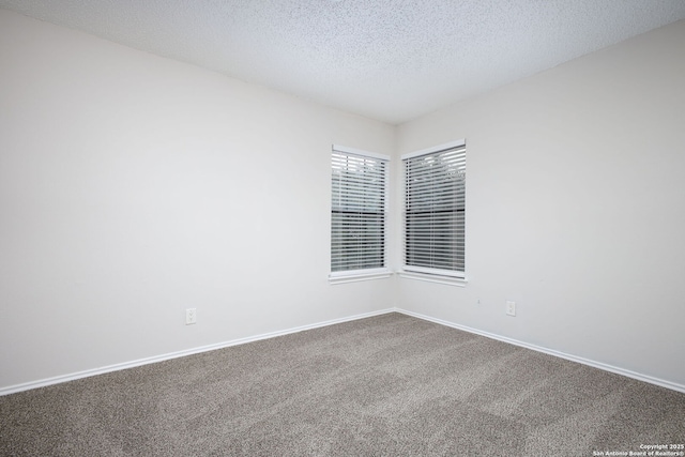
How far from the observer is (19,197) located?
7.14 feet

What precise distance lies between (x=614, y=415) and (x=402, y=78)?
2.90 m

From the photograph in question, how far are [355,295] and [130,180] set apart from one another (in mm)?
2596

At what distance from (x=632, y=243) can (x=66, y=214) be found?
4078mm

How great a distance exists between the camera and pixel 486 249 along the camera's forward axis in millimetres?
3342

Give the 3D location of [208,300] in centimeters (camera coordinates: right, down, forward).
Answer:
(-120, 64, 293)

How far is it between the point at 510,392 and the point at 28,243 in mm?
3358

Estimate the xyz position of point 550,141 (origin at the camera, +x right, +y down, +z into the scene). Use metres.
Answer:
(1.81, -0.75, 2.84)

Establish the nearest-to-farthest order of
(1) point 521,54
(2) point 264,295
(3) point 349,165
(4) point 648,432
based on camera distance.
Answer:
(4) point 648,432, (1) point 521,54, (2) point 264,295, (3) point 349,165

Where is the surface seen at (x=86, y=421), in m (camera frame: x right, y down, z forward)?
(-1.42, 1.06, 1.81)

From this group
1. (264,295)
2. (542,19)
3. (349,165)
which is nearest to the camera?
(542,19)

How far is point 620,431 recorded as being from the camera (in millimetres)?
1720

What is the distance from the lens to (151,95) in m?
2.65

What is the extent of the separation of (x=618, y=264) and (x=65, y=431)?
368 cm

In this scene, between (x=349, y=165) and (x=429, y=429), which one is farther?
(x=349, y=165)

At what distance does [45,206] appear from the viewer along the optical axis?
226 centimetres

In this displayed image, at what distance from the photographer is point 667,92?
7.39ft

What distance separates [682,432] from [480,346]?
55.1 inches

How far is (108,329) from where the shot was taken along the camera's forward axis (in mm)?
2473

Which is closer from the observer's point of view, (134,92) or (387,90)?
(134,92)

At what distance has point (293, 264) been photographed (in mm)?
3467

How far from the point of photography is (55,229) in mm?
2289

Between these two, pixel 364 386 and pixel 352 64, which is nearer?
pixel 364 386
